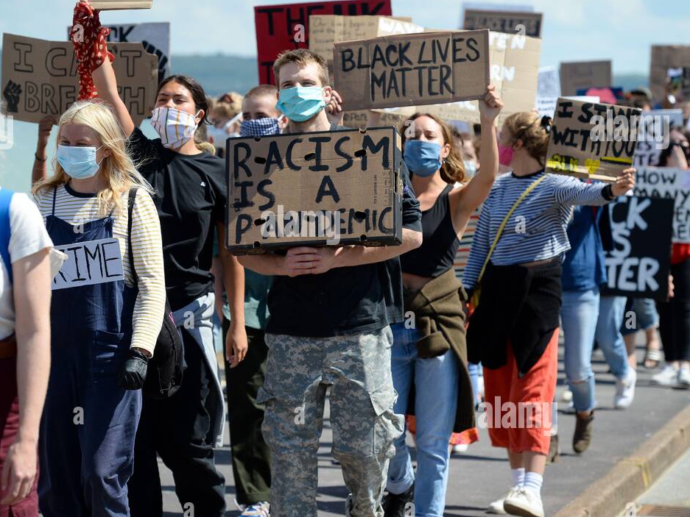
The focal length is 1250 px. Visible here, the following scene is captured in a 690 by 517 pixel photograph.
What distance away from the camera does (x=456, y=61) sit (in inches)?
240

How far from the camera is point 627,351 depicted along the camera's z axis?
442 inches

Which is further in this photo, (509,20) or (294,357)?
(509,20)

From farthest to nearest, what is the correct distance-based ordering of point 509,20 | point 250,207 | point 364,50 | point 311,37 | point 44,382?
point 509,20 > point 311,37 > point 364,50 > point 250,207 > point 44,382

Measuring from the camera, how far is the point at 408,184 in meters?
5.37

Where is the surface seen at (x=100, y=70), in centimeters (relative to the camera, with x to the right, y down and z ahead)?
(-108, -83, 551)

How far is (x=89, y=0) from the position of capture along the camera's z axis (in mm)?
5945

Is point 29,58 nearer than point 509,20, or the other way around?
point 29,58

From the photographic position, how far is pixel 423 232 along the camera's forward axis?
19.5 ft

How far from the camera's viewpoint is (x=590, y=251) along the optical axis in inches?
327

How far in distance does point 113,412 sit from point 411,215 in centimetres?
146

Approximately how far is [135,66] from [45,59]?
479mm

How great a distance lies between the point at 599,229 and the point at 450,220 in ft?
10.0

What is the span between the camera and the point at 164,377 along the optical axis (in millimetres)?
5004

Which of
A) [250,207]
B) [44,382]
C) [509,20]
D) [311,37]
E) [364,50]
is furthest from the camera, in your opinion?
[509,20]

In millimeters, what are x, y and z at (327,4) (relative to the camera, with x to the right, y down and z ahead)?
(-116, -1659, 8174)

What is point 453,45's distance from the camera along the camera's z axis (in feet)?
20.0

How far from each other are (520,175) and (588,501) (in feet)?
6.21

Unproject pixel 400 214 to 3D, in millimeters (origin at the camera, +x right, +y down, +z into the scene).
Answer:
(219, -173, 4921)

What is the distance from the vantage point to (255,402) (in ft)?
21.9

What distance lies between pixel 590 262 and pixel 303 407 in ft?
12.2

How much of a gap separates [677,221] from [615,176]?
14.1 ft

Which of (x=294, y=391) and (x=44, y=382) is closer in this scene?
(x=44, y=382)
